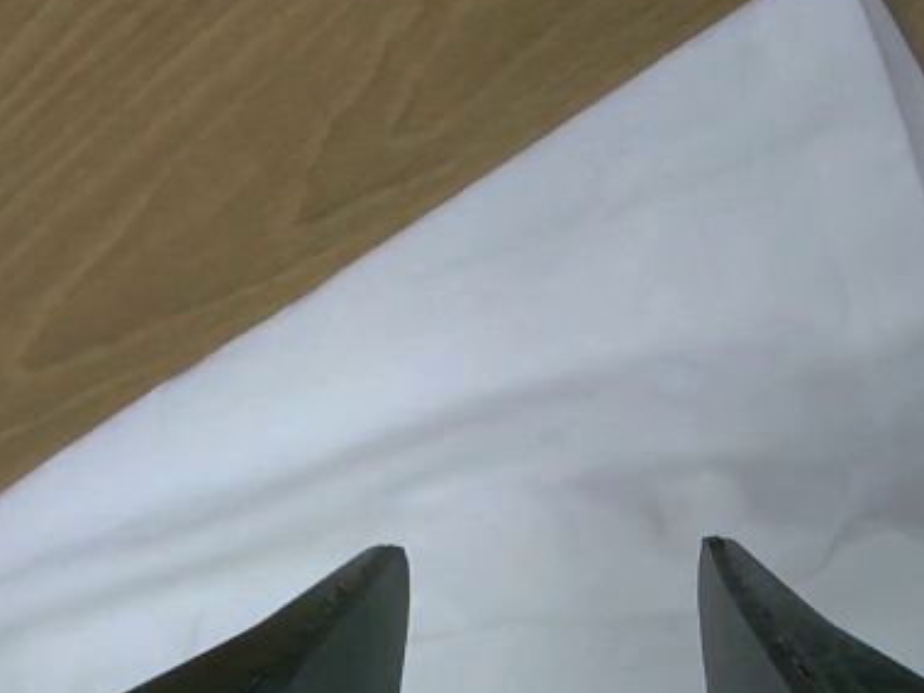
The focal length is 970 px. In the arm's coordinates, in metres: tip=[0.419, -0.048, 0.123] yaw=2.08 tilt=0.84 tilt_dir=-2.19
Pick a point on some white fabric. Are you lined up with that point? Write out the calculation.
White fabric: at (744, 311)
Spot straight below the gripper: (727, 471)
Gap right in the image ≈ 0.005 m
Gap up in the image ≈ 0.037 m
Image right, in the arm's axes = (cos(yaw), sin(yaw)) = (cos(2.08), sin(2.08)) = (-0.487, 0.873)
Image up, in the arm's axes = (-sin(yaw), cos(yaw)) = (-0.873, -0.487)
Move = gap right × image right + gap up × image up = 0.005 × (-0.487, 0.873) + 0.037 × (-0.873, -0.487) = (-0.035, -0.014) m
Goal = tip + move = (0.419, -0.048) + (-0.035, -0.014) = (0.384, -0.062) m
Distance to move = √((-0.035)² + (-0.014)²) = 0.038 m
Lined up (within 0.02 m)? 0.038 ≥ 0.02, so no
